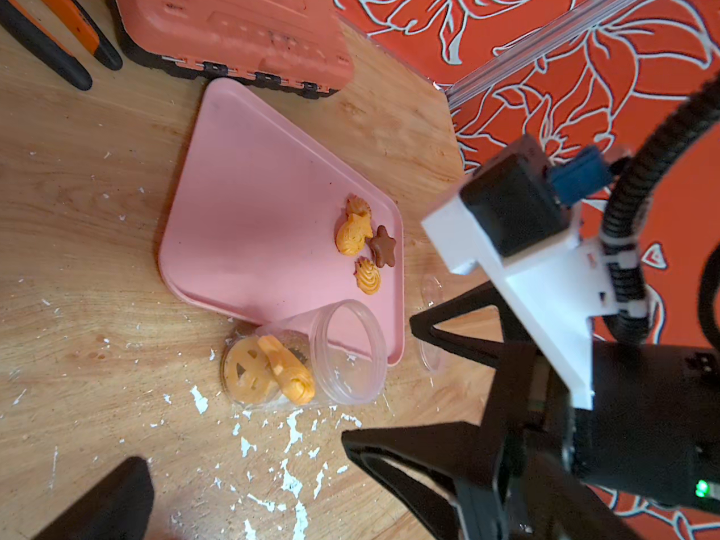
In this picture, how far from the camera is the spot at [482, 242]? roughly 15.3 cm
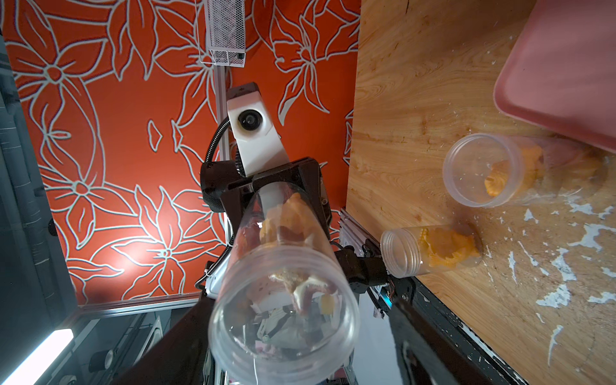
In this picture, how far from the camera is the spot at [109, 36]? roughly 56.8 cm
